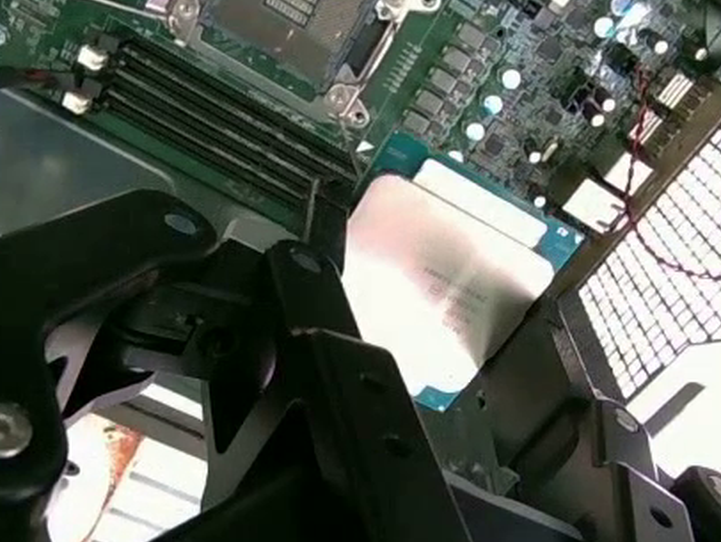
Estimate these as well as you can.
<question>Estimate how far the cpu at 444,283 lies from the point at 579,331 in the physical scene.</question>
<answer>Just about 15.4 cm.</answer>
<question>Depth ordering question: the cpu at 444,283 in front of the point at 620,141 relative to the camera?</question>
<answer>Yes.</answer>
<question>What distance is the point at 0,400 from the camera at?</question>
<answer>6.8 cm from the camera.</answer>
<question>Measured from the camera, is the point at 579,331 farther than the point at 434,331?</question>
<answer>Yes.</answer>
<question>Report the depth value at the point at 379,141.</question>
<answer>The point at 379,141 sits about 31.3 cm away.</answer>
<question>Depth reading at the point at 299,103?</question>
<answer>About 30.6 cm from the camera.</answer>
